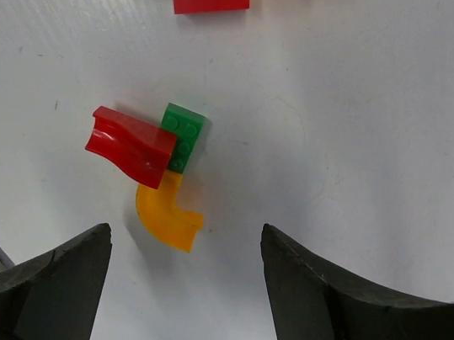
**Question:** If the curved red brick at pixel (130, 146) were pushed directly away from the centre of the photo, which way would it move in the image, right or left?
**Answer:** left

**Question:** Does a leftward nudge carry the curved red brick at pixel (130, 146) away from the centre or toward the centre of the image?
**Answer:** away from the centre

